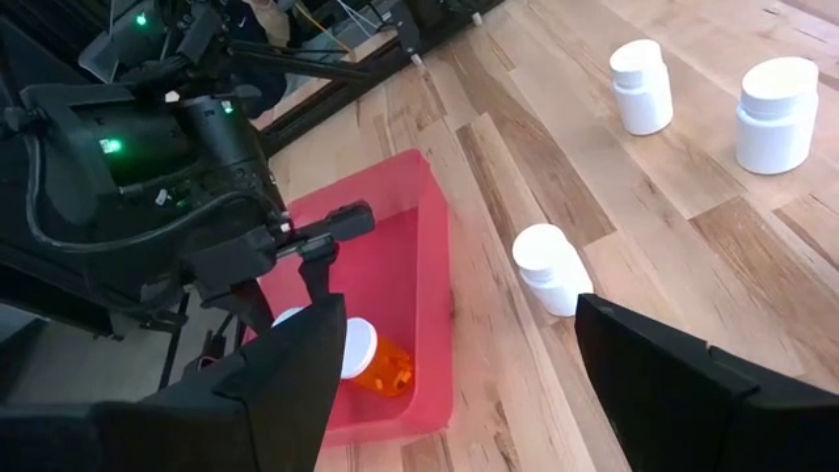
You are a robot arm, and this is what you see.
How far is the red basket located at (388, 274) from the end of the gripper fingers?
Roughly 13.0 inches

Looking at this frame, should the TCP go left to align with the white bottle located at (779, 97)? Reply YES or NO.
NO

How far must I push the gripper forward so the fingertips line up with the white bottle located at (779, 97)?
Roughly 6.6 inches

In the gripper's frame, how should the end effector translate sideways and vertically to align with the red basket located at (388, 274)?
Left: 2.0 inches; down: 5.2 inches

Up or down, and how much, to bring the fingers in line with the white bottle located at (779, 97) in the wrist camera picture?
Up: 1.8 inches

